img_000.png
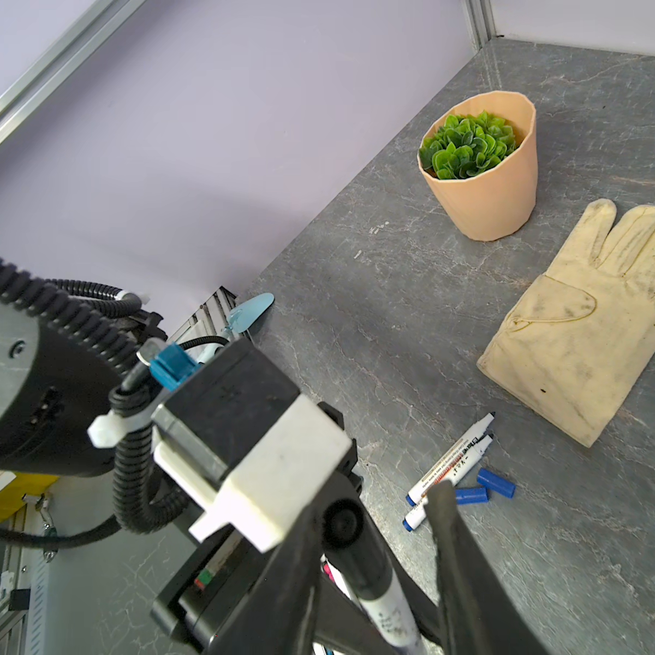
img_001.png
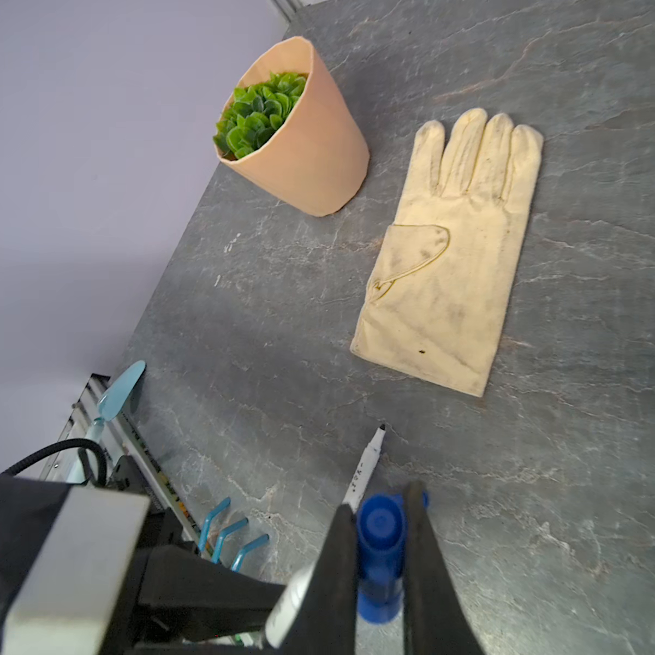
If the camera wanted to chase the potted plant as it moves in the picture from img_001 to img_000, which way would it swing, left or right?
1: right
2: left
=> 1
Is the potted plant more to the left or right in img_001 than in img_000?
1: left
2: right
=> 1
